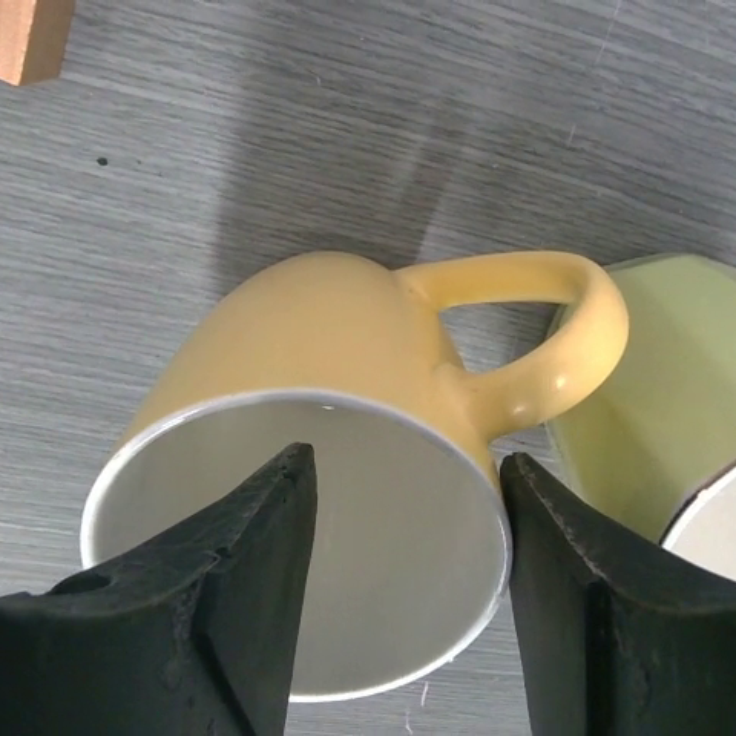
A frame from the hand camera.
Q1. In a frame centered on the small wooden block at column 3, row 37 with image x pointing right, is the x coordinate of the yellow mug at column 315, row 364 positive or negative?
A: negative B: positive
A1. B: positive

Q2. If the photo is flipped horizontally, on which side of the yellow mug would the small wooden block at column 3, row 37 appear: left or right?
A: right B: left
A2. A: right

